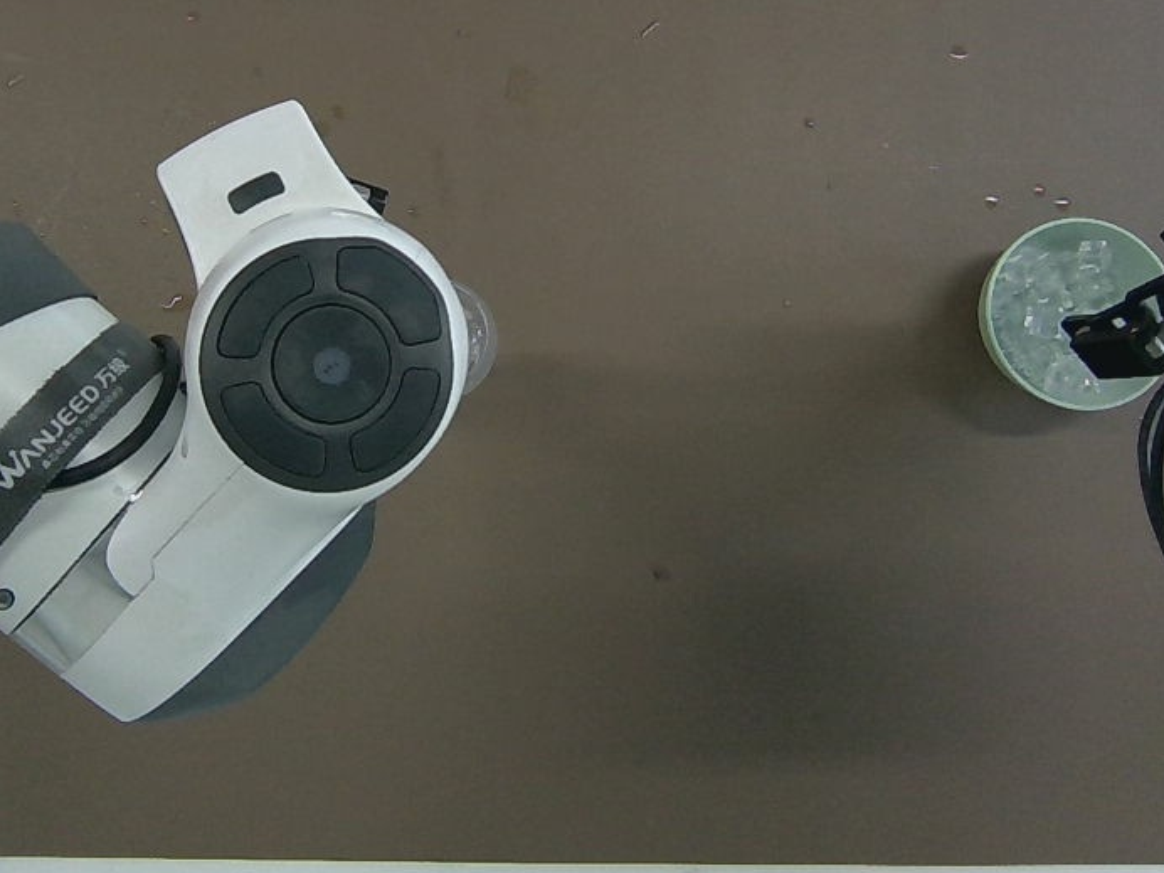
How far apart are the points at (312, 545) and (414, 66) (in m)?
0.594
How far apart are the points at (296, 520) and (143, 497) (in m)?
0.051
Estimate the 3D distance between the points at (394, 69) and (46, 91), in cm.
26.6
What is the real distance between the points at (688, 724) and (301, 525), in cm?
59.5
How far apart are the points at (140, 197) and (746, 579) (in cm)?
53.0
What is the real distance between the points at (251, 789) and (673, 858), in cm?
30.2
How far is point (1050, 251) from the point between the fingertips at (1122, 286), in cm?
10.1
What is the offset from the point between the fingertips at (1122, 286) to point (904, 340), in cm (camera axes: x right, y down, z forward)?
-9.1, 4.0, 12.0
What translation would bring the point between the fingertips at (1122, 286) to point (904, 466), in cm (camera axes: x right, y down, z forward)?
-9.5, 13.2, 11.1
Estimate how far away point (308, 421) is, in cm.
30.5
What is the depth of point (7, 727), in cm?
81.8
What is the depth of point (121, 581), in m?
0.329
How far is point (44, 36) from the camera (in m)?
0.880
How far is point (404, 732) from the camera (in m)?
0.819
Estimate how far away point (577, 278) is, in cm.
85.6
